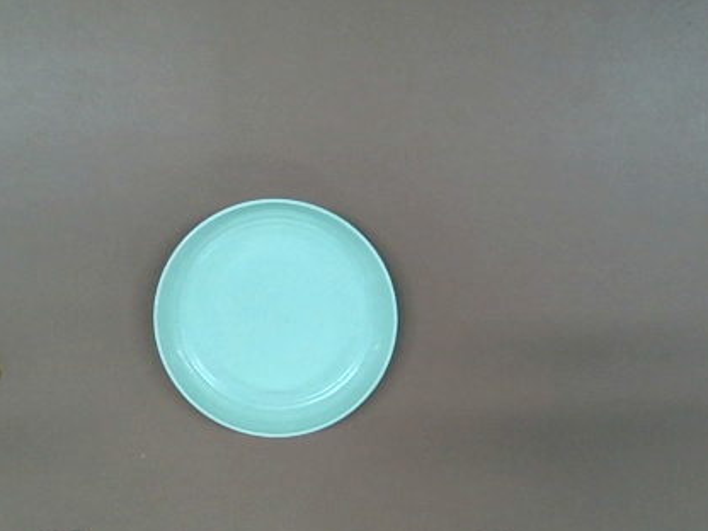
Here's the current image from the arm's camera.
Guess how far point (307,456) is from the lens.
57.7 centimetres
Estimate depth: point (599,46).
54.7 centimetres
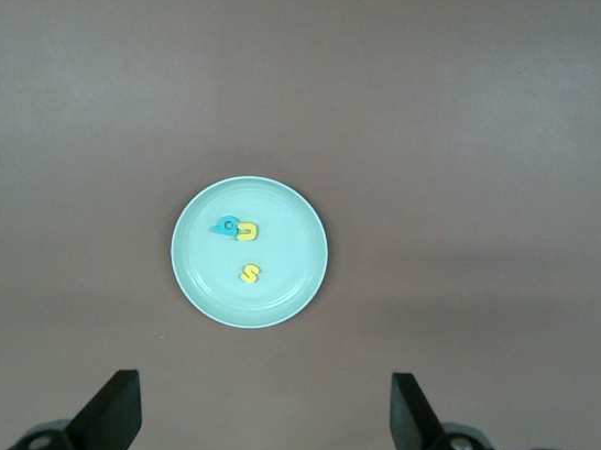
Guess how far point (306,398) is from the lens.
60.6 centimetres
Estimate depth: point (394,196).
55.8 centimetres
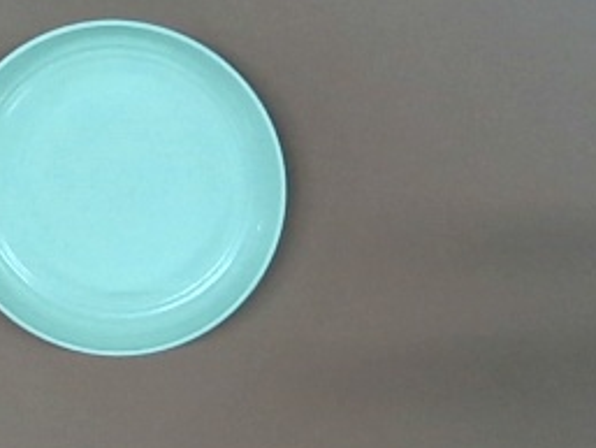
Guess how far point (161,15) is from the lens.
52.2 centimetres
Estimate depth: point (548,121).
56.5 centimetres
